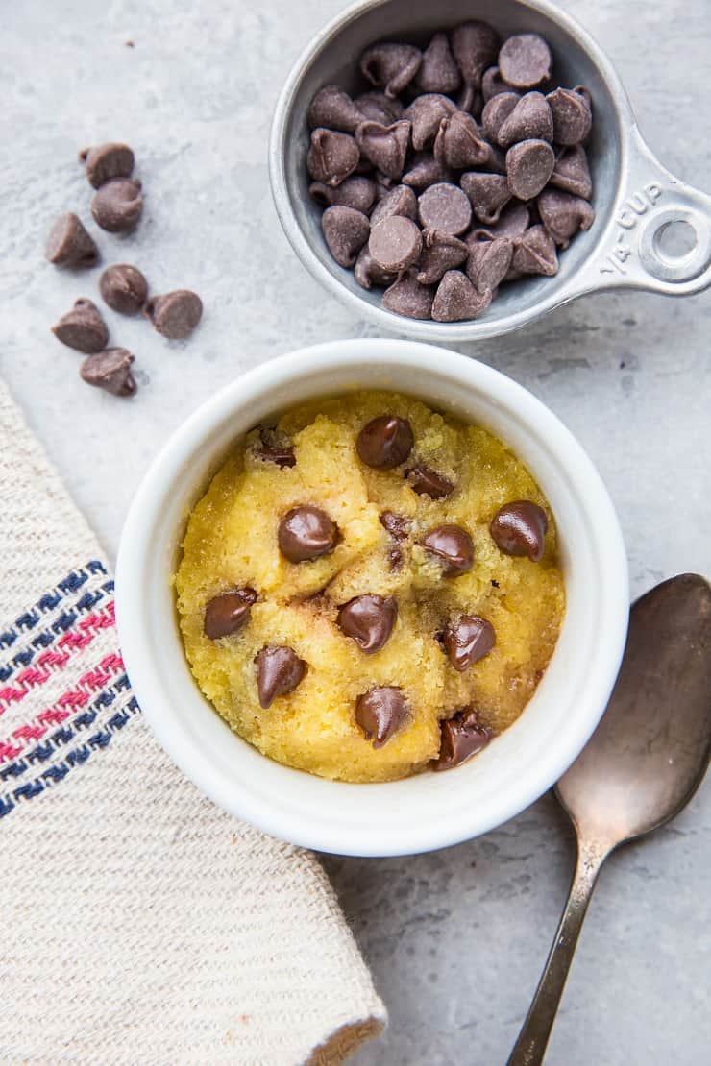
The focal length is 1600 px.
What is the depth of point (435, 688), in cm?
28.3
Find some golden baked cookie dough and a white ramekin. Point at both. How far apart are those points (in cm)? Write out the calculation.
Golden baked cookie dough: pixel (360, 571), depth ~ 28.0 cm
White ramekin: pixel (419, 795), depth ~ 28.6 cm
Difference across the image ~ 4.1 cm
Depth difference = 28.6 - 28.0 = 0.6 cm
Straight-line distance = sqrt(difference across the image**2 + depth difference**2) = sqrt(4.1**2 + 0.6**2) = 4.1 cm
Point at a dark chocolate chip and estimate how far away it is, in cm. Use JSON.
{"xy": [278, 672], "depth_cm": 27.5}
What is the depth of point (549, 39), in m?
0.322
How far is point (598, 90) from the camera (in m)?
0.319
